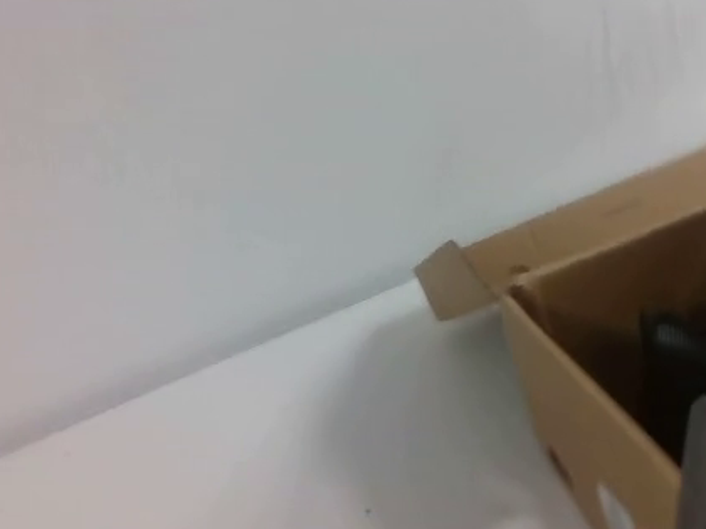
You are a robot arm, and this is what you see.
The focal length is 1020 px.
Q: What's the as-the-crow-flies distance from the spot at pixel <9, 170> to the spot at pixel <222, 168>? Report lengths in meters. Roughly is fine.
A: Approx. 0.14 m
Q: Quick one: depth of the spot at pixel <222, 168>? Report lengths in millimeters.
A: Approx. 701 mm
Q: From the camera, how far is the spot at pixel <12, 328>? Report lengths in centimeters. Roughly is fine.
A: Approx. 72 cm
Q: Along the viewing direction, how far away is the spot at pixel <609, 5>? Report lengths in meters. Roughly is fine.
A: Approx. 0.72 m
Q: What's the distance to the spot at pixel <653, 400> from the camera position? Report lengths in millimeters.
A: Approx. 515 mm
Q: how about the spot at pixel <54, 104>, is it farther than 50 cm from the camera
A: Yes
